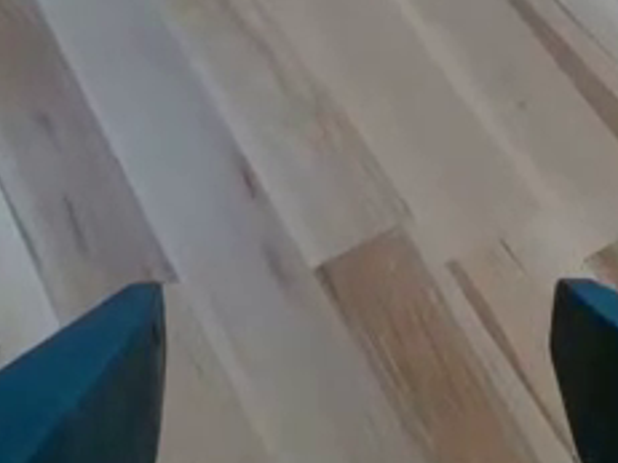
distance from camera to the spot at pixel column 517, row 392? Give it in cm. 30.4
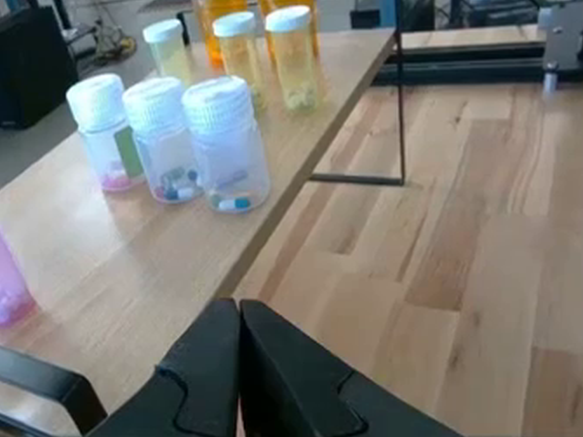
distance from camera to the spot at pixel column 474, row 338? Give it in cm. 38.7
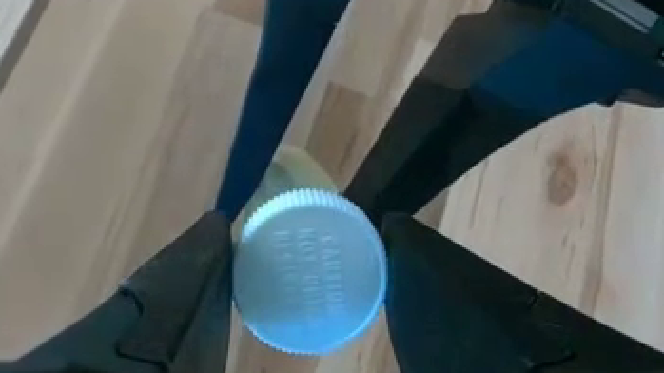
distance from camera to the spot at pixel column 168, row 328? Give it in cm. 6.5
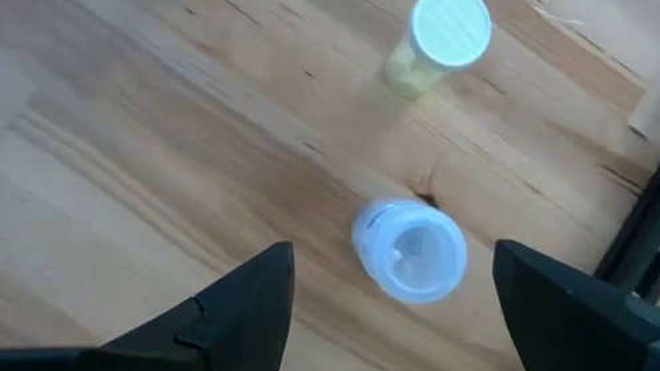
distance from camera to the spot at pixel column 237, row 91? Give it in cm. 19.6
